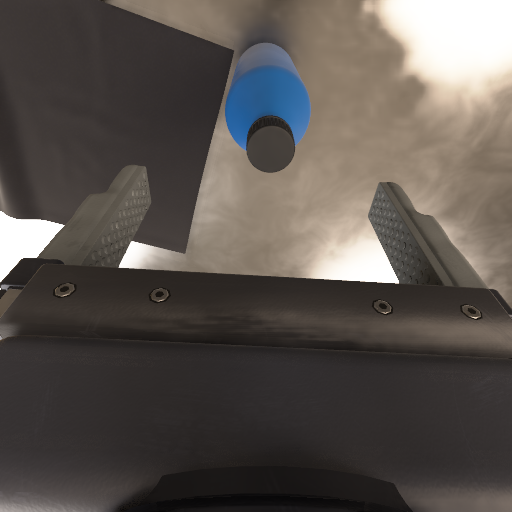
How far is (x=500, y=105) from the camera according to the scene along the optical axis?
0.39 metres

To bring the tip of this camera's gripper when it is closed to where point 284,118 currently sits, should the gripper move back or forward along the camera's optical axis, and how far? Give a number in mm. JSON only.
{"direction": "forward", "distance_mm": 57}

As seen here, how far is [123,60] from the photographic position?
1.169ft

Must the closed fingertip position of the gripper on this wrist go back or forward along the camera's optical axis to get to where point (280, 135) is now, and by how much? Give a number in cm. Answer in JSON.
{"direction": "forward", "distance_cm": 3.0}

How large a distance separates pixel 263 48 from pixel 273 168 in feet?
0.57

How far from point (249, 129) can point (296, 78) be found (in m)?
0.07

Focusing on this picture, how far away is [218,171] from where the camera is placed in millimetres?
439

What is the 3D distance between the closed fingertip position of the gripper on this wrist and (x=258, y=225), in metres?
0.33

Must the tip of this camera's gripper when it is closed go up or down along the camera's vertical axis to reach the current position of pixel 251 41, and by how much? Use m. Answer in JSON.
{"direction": "up", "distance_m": 0.198}

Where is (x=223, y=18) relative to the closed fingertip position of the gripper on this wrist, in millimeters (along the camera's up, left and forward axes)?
(213, 37, 173)

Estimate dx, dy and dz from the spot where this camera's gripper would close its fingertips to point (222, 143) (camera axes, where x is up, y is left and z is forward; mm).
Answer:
(113, 46, 254)

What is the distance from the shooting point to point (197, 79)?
368mm

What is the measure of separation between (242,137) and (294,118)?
4.0cm

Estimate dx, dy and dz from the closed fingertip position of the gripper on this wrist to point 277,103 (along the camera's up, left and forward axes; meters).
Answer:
(0.071, -0.011, 0.058)

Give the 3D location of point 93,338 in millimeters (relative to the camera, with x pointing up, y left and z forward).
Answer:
(-16, 32, 64)

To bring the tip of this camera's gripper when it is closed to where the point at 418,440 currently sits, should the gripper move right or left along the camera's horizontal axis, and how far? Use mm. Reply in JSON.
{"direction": "right", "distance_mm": 22}

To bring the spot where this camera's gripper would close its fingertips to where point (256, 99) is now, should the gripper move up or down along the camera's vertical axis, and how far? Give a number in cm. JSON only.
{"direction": "up", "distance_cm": 7.5}

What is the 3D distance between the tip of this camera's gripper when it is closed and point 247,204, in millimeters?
313

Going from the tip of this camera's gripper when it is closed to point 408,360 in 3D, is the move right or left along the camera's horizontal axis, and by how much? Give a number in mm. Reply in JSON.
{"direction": "right", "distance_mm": 26}

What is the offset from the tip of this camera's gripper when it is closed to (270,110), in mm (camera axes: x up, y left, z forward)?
(65, -7, 54)
